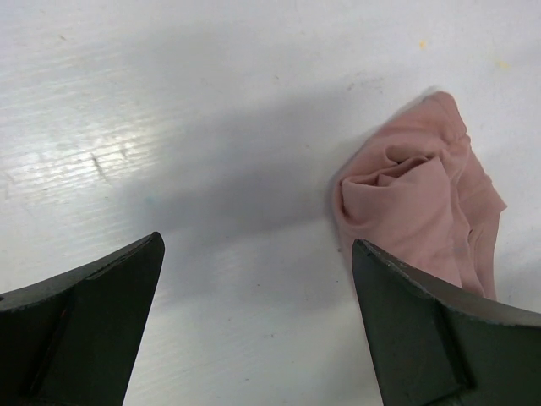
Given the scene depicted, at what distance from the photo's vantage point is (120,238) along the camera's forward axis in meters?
0.195

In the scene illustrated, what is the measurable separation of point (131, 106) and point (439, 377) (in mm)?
187

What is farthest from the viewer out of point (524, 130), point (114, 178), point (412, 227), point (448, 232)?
point (524, 130)

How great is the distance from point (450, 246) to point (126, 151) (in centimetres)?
23.0

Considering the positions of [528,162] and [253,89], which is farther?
[528,162]

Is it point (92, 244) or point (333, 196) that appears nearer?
point (92, 244)

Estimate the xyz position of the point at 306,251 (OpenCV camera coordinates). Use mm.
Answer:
(25, 32, 227)

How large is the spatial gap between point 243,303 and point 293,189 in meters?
0.083

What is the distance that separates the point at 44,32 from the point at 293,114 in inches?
5.58

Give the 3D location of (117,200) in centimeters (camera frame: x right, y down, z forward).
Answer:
(-8.8, -0.3, 19.1)

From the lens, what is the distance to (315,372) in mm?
244

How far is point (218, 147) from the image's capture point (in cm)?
20.1

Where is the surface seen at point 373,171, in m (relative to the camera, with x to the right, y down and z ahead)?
(0.070, -0.023, 0.221)

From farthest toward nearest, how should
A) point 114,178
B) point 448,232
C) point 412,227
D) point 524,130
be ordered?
point 524,130 > point 448,232 > point 412,227 > point 114,178

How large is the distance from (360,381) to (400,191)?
156 mm

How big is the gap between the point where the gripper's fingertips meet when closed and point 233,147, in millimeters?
77

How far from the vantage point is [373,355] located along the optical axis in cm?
11.9

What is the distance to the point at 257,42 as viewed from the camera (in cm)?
19.7

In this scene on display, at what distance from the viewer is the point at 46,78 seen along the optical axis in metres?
0.173

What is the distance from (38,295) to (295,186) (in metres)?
0.160

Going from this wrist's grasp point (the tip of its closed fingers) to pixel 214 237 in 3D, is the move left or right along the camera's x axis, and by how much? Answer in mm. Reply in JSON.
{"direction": "left", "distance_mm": 29}

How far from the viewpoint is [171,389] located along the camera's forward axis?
21.8 centimetres

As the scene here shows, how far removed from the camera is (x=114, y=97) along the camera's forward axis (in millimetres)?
183

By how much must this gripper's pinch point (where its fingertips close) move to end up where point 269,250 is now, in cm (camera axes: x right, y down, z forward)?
(0.6, 1.3, 7.0)

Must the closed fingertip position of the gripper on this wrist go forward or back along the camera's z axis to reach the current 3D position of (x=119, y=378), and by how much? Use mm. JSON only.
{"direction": "back", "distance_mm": 41}

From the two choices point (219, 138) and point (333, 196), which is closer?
point (219, 138)

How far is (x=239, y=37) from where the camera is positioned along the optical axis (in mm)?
194
